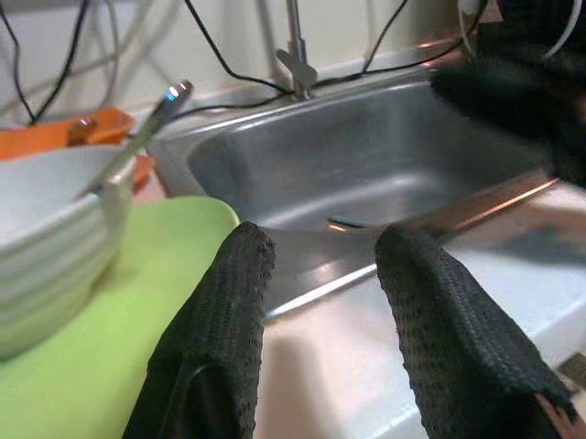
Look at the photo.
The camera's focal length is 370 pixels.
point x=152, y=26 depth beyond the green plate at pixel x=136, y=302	34.8 cm
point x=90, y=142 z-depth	30.0 cm
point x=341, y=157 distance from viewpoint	63.2 cm
